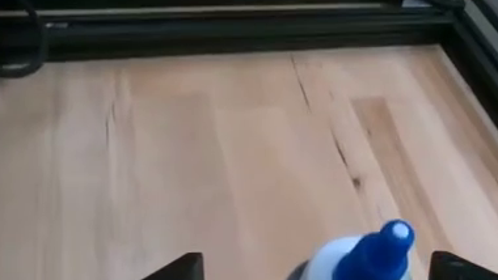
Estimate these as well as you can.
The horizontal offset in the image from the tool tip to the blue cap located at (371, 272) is 0.009 meters right.
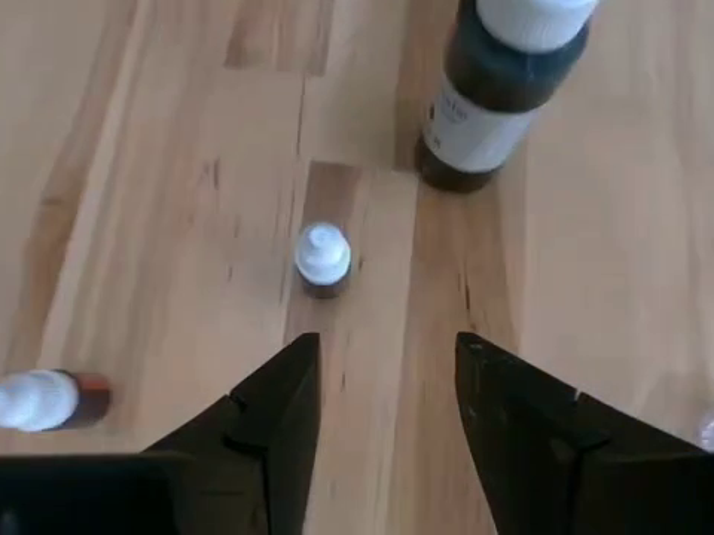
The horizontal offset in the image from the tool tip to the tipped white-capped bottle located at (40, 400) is 0.097 meters left.
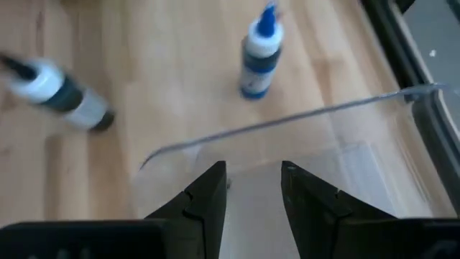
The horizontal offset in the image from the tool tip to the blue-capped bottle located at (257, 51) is 0.009 meters right.
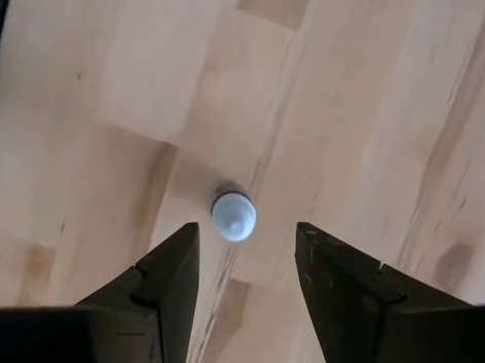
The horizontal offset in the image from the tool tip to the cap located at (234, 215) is 0.004 meters left.
